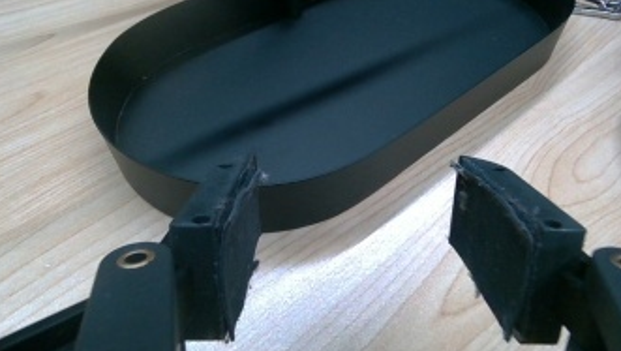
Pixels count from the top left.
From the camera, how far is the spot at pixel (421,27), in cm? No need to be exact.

26

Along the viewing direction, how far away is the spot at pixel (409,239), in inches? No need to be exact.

6

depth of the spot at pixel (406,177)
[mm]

184

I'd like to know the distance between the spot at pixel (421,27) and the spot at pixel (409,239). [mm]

162

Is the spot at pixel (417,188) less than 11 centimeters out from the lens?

No

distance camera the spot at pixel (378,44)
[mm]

251

